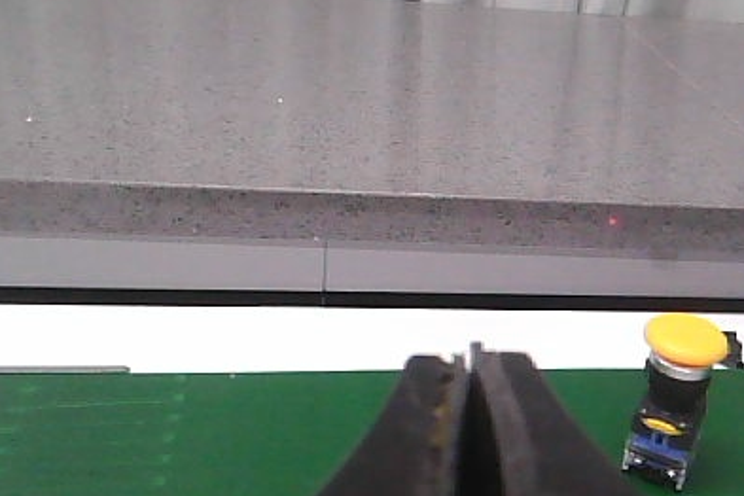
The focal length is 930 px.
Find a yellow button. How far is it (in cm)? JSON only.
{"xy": [682, 337], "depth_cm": 41.5}
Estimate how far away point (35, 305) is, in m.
0.66
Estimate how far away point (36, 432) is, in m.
0.44
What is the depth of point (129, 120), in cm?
73.9
